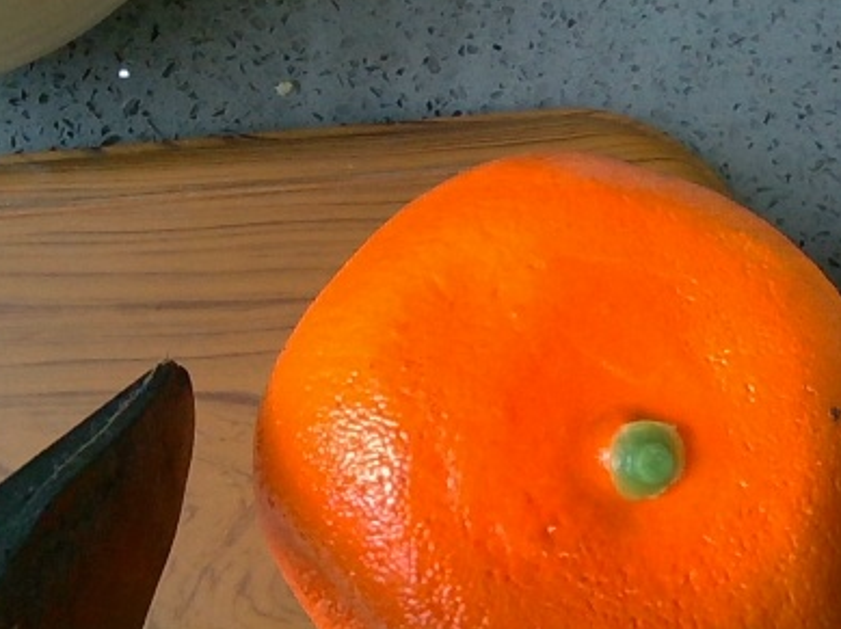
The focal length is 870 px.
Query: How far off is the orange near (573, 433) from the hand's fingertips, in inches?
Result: That's about 0.8in.
